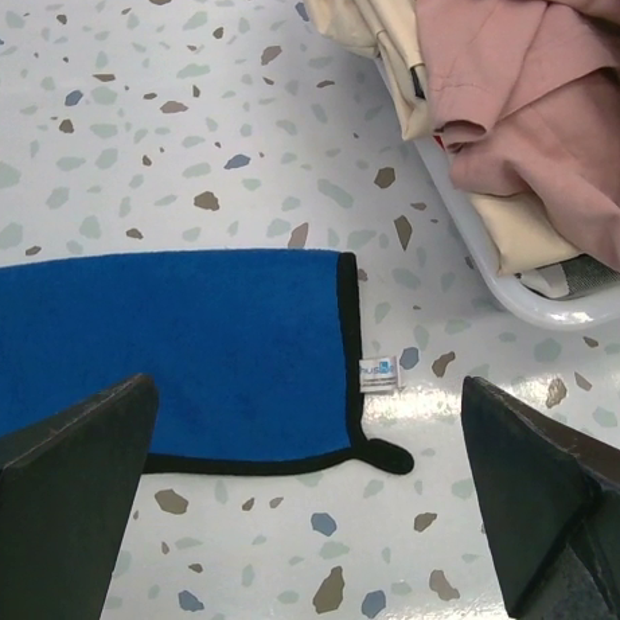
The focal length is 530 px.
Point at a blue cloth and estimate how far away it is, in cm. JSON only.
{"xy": [125, 344], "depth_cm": 33.7}
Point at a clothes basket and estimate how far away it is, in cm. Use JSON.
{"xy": [542, 304], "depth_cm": 24.5}
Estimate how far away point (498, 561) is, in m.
0.116
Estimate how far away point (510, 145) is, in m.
0.225
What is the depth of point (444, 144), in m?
0.232
